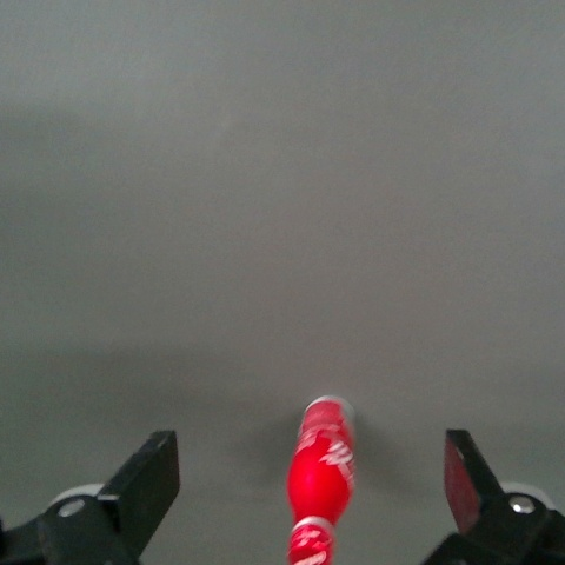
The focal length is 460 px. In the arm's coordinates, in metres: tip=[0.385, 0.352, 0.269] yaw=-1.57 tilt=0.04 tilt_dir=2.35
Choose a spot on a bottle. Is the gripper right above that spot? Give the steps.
Bottle: at (320, 476)
Going straight down, the gripper lands at: (334, 294)
Gap right in the image ≈ -0.008 m
Gap up in the image ≈ -0.108 m
Image right, in the arm's axes = (cos(yaw), sin(yaw)) = (cos(-1.57), sin(-1.57)) = (0.001, -1.000)
Image up, in the arm's axes = (-sin(yaw), cos(yaw)) = (1.000, 0.001)
Move = gap right × image right + gap up × image up = -0.008 × (0.001, -1.000) + (-0.108) × (1.000, 0.001) = (-0.108, 0.008) m
Target = tip + move = (0.385, 0.352) + (-0.108, 0.008) = (0.277, 0.360) m
Length of the move = √((-0.108)² + 0.008²) = 0.108 m
Lined up (within 0.02 m)? 0.108 ≥ 0.02, so no
